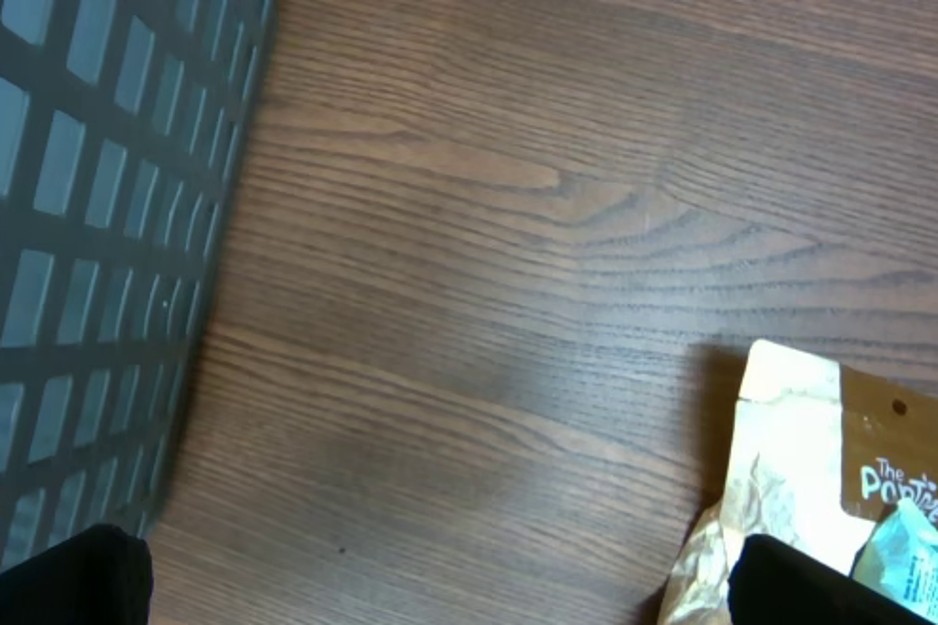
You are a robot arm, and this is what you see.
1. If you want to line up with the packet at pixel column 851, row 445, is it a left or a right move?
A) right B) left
A) right
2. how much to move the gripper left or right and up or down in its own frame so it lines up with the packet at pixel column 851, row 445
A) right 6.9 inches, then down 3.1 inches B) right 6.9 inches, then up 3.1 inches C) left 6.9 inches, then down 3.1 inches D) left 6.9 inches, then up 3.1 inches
A) right 6.9 inches, then down 3.1 inches
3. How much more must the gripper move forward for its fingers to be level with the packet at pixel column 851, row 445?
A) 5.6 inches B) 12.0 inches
A) 5.6 inches
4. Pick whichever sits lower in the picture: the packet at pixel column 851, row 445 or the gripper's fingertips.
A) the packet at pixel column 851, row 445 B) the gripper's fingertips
B) the gripper's fingertips
